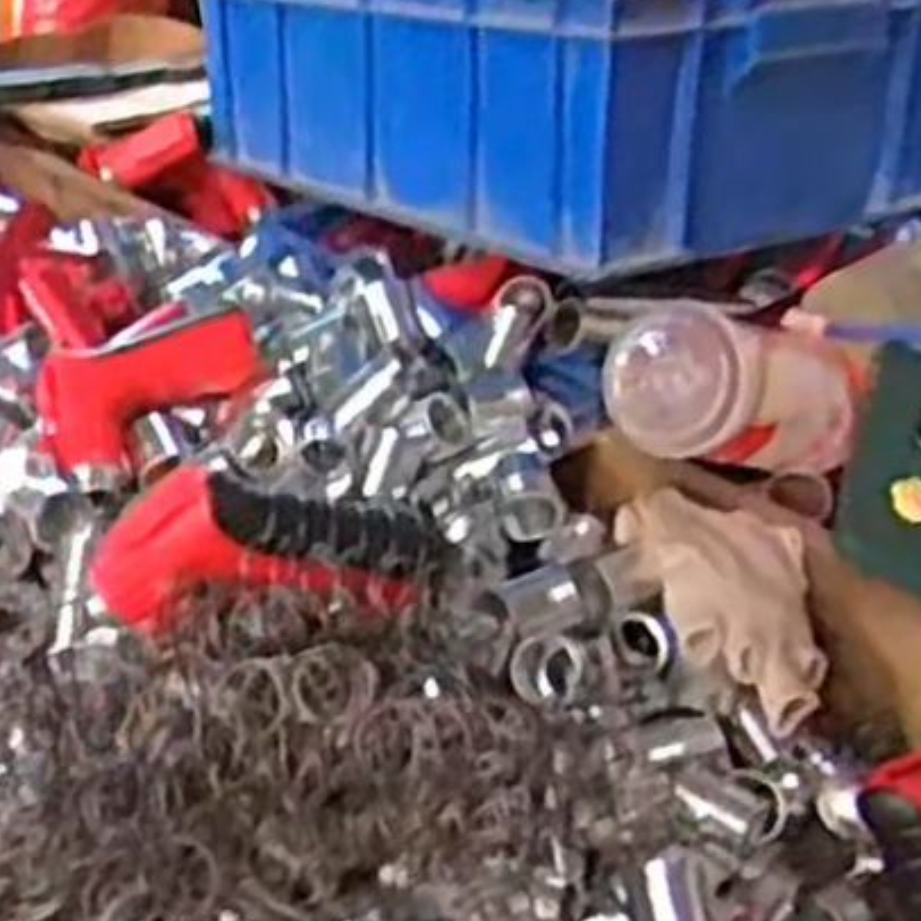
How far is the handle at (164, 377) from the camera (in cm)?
76.0
